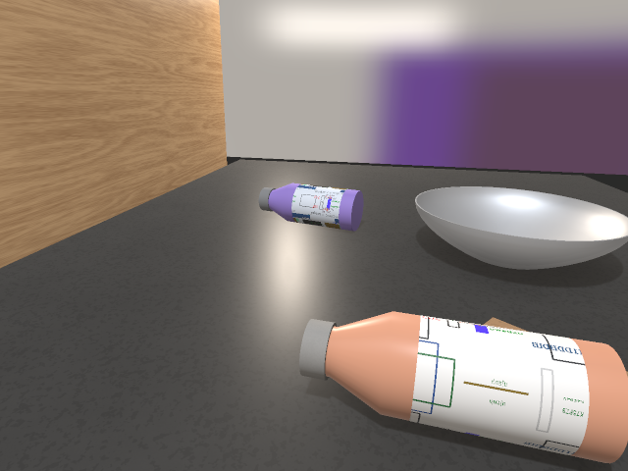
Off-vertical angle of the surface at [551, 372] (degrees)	54
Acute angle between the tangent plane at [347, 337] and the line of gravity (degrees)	56
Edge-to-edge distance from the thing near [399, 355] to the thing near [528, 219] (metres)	0.134
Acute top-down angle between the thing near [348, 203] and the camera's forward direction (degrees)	67
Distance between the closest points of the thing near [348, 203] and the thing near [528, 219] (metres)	0.067
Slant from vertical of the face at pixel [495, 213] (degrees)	52
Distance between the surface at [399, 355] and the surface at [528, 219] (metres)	0.366
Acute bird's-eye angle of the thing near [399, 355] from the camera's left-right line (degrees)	15
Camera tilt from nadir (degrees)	71
